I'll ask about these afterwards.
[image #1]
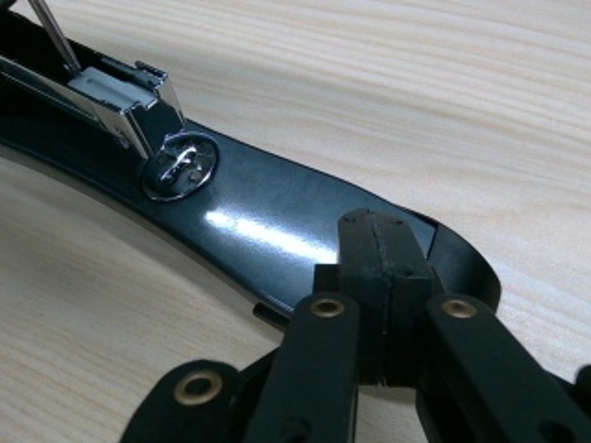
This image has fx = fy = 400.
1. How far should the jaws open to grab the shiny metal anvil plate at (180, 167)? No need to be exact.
roughly 17 millimetres
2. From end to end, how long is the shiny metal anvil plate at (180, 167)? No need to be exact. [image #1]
roughly 26 millimetres
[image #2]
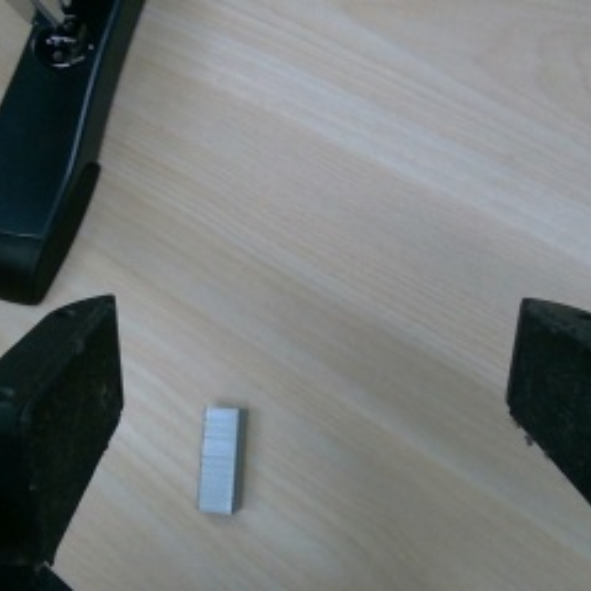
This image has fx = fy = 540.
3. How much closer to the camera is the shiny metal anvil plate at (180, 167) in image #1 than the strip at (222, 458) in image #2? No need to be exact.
50 millimetres
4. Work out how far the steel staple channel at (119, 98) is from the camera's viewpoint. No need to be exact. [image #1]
roughly 113 millimetres
